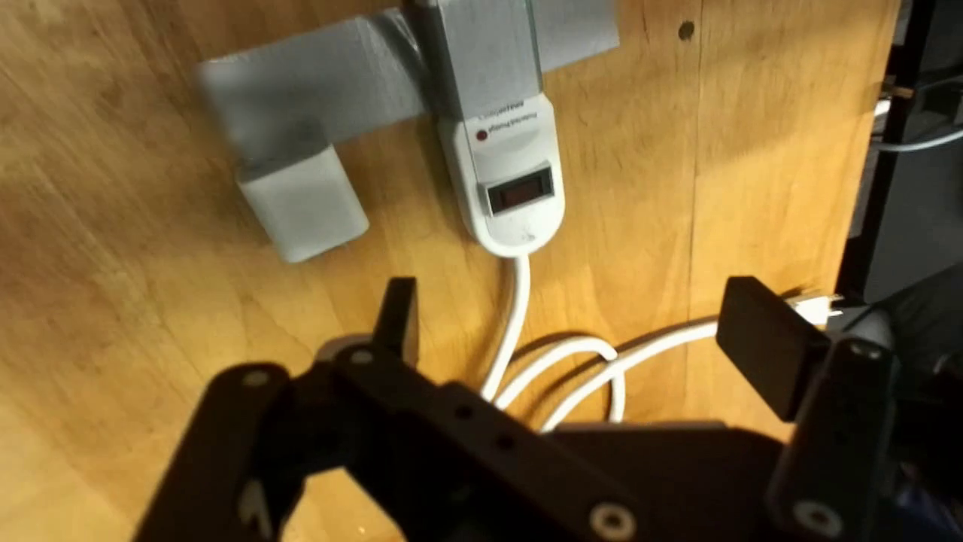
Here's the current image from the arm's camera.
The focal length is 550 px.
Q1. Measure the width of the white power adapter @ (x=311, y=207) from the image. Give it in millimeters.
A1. 41

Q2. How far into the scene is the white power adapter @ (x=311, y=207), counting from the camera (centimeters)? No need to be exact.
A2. 23

